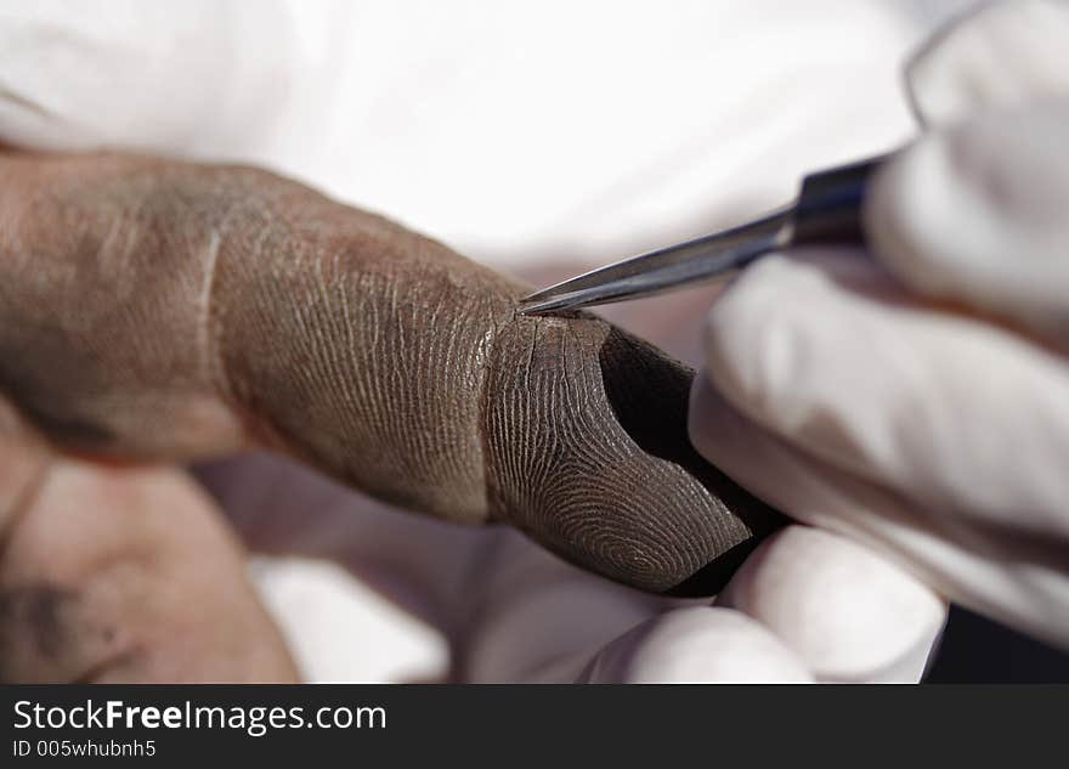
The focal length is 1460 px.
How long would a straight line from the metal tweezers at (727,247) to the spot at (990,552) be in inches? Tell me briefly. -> Estimated: 1.4in.
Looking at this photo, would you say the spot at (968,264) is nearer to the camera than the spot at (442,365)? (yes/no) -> Yes.
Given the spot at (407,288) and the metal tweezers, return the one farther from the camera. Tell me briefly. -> The farther one is the spot at (407,288).
